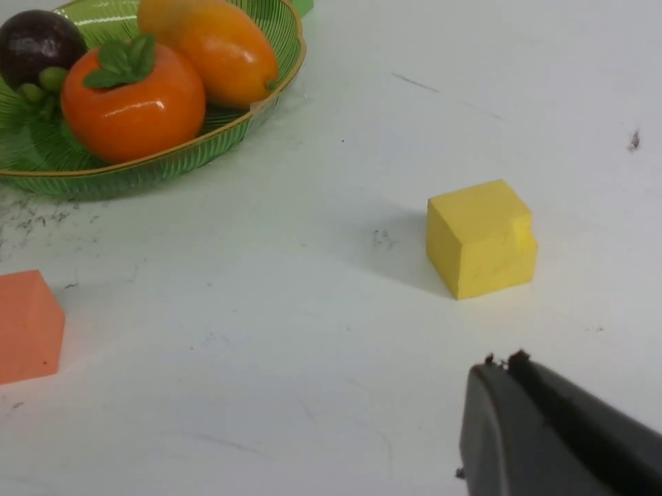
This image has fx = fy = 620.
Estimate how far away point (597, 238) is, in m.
0.294
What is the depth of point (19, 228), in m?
0.365
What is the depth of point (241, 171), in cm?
37.0
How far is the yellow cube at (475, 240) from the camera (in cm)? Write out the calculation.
Real span ≈ 4.7 cm
Edge pixels: (427, 254), (530, 226)
Apparent span = √((530 - 427)² + (254 - 226)²) = 107 px
Distance = focal length · real span / apparent span = 620 · 4.7 / 107 = 27.2 cm
